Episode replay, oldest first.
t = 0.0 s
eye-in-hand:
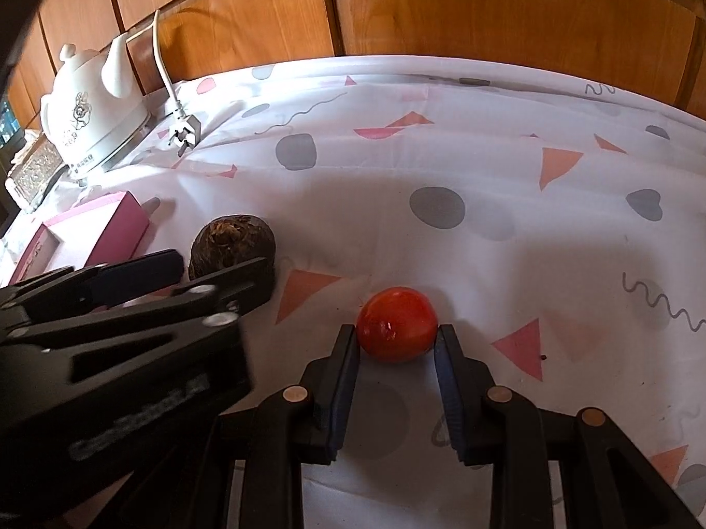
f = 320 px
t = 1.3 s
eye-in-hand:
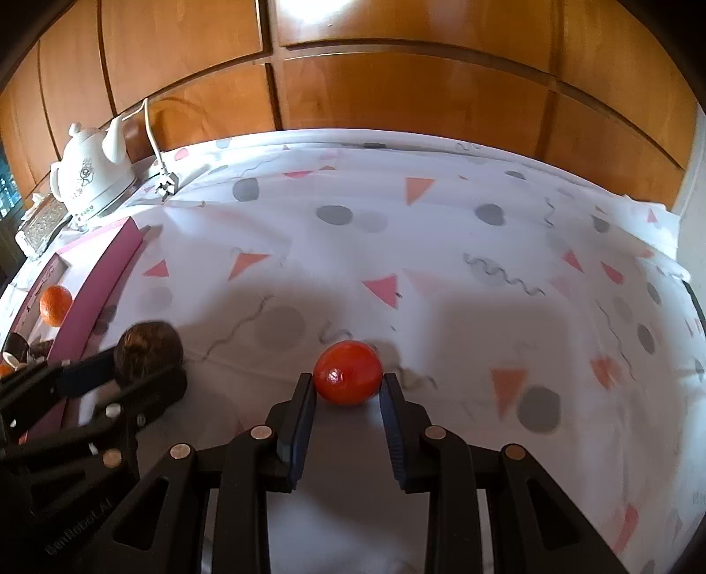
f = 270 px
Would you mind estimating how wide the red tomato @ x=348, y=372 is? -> 3.0 centimeters
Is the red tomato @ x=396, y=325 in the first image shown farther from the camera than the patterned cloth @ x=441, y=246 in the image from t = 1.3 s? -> no
